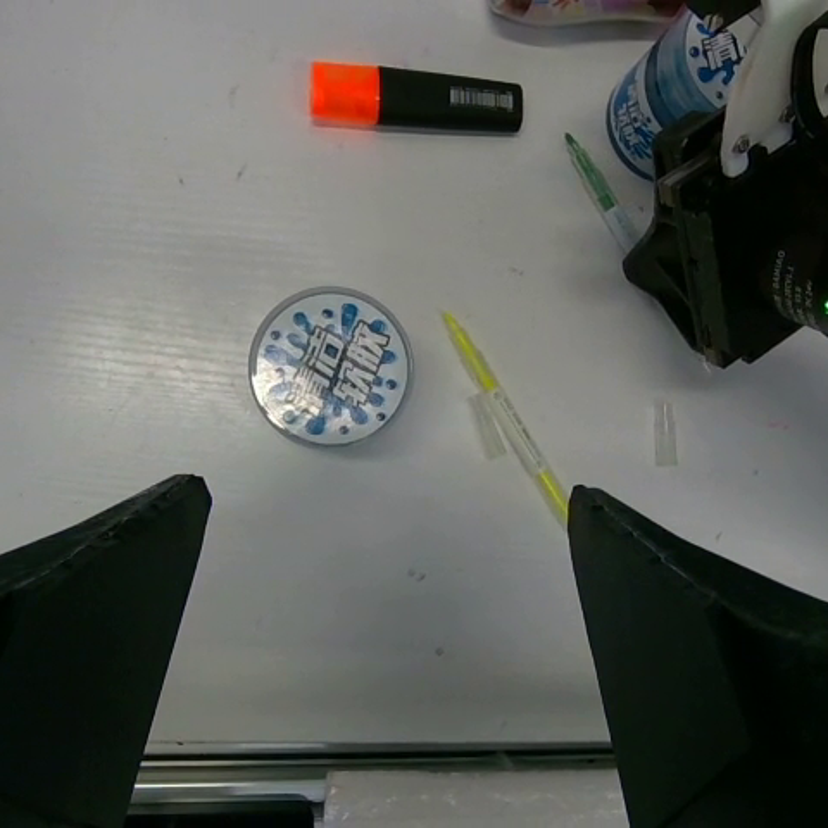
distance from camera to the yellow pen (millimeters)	336
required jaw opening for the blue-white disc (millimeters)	61
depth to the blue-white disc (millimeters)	259
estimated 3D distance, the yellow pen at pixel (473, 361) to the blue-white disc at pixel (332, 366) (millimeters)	98
